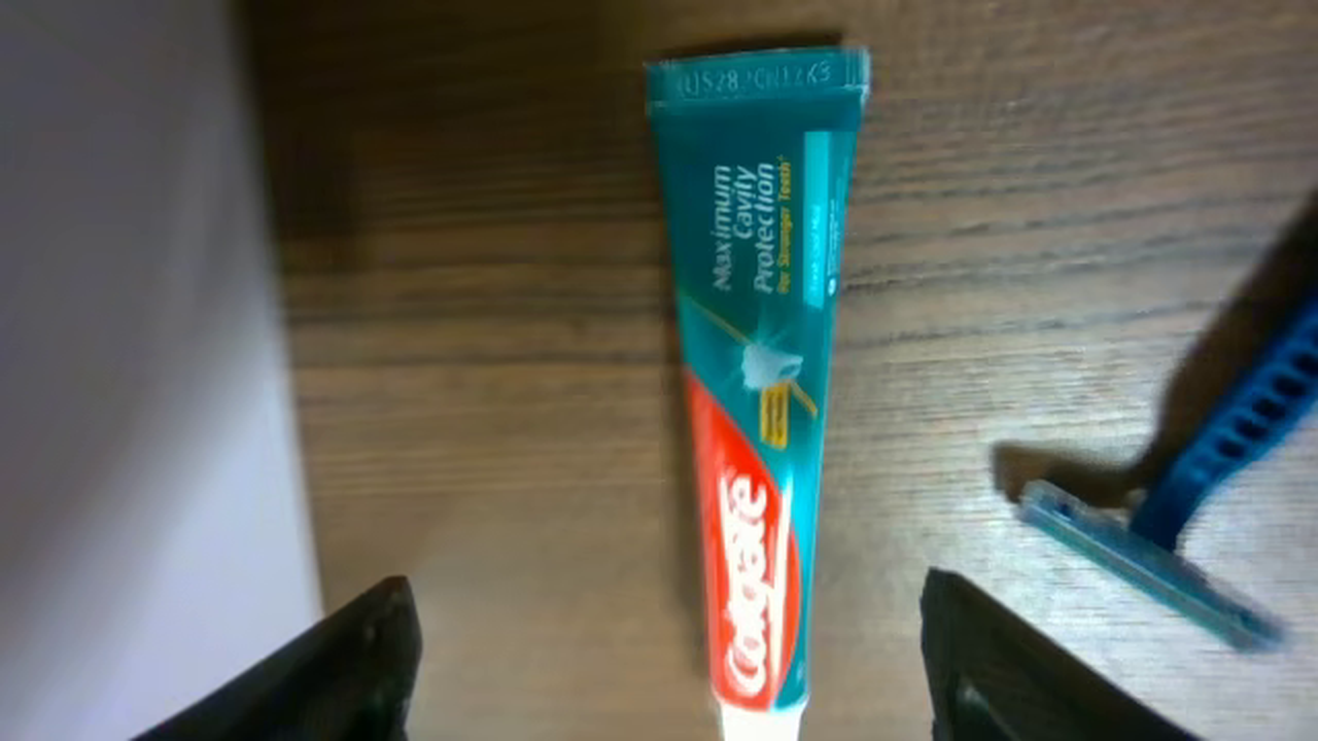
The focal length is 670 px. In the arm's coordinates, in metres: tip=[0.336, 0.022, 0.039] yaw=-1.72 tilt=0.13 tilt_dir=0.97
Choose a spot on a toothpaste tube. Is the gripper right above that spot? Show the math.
Toothpaste tube: at (756, 112)
Where the gripper would land: (680, 452)
Gap right in the picture ≈ 0.011 m
Gap up in the picture ≈ 0.066 m
Picture right, in the arm's axes = (cos(yaw), sin(yaw)) = (cos(-1.72), sin(-1.72)) = (-0.149, -0.989)
Picture up, in the arm's axes = (-sin(yaw), cos(yaw)) = (0.989, -0.149)
Move = gap right · picture right + gap up · picture up = 0.011 · (-0.149, -0.989) + 0.066 · (0.989, -0.149) = (0.064, -0.021) m
Target = tip + move = (0.336, 0.022) + (0.064, -0.021) = (0.400, 0.001) m
Distance to move = √(0.064² + (-0.021)²) = 0.067 m
Lined up (within 0.02 m)? 0.067 ≥ 0.02, so no
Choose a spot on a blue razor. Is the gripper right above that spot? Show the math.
Blue razor: at (1265, 404)
Where the gripper would land: (680, 452)
Gap right in the picture ≈ 0.101 m
Gap up in the picture ≈ 0.020 m
Picture right, in the arm's axes = (cos(yaw), sin(yaw)) = (cos(-1.72), sin(-1.72)) = (-0.149, -0.989)
Picture up, in the arm's axes = (-sin(yaw), cos(yaw)) = (0.989, -0.149)
Move = gap right · picture right + gap up · picture up = 0.101 · (-0.149, -0.989) + 0.020 · (0.989, -0.149) = (0.005, -0.103) m
Target = tip + move = (0.336, 0.022) + (0.005, -0.103) = (0.341, -0.081) m
Distance to move = √(0.005² + (-0.103)²) = 0.103 m
Lined up (within 0.02 m)? 0.103 ≥ 0.02, so no
